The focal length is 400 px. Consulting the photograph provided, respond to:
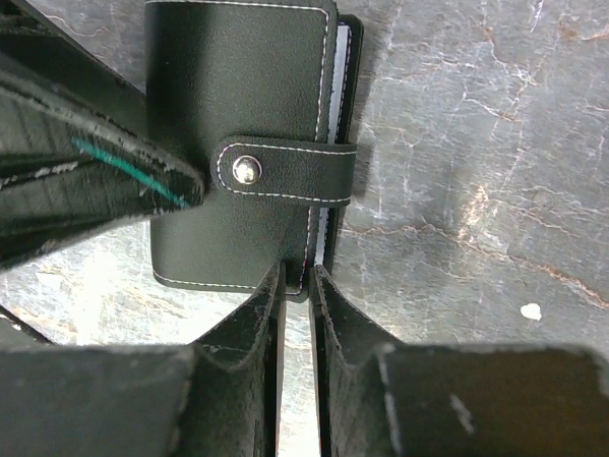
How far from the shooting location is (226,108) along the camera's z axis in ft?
0.431

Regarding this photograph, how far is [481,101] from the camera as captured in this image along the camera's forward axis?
134 mm

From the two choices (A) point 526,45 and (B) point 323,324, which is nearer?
(B) point 323,324

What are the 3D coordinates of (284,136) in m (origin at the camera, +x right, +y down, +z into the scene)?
(-0.007, -0.030, 0.131)

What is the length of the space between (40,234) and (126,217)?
2.4 cm

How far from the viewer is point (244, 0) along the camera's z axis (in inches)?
4.74

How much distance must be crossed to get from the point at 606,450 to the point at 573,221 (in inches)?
5.03

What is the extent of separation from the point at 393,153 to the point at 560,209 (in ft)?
0.196

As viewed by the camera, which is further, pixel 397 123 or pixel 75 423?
pixel 397 123

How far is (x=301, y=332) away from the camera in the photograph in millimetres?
174

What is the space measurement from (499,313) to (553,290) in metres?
0.020

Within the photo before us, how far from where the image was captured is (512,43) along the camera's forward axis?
128 millimetres

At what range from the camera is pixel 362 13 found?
138mm

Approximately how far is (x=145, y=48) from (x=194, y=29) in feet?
0.069

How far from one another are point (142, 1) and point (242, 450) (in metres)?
0.169

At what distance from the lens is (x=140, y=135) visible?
6.03 inches

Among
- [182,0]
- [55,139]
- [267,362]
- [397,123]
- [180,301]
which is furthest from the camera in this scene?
[180,301]

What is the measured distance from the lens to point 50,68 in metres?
0.130

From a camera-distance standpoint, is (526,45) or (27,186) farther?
(526,45)

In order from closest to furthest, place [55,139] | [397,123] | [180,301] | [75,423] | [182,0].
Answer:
1. [75,423]
2. [55,139]
3. [182,0]
4. [397,123]
5. [180,301]

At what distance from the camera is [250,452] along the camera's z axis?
2.72 inches

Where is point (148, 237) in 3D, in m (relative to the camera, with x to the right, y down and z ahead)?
(-0.073, 0.004, 0.185)

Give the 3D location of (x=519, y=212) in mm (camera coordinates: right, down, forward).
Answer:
(75, -6, 139)
